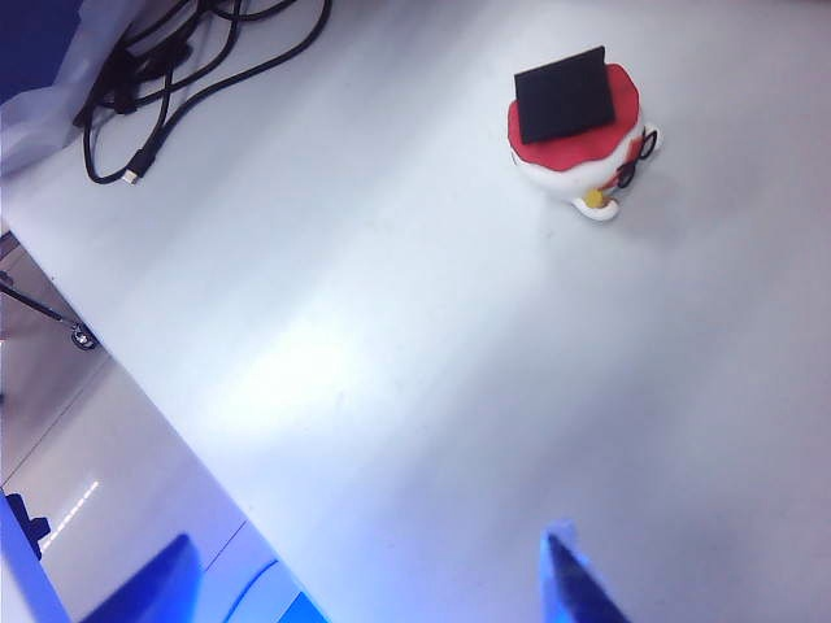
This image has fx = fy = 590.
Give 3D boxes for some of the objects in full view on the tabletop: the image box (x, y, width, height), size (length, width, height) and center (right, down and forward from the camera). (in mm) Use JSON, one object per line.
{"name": "red and white figurine", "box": [508, 64, 154, 157], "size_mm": [58, 42, 48], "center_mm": [75, -61, 245]}

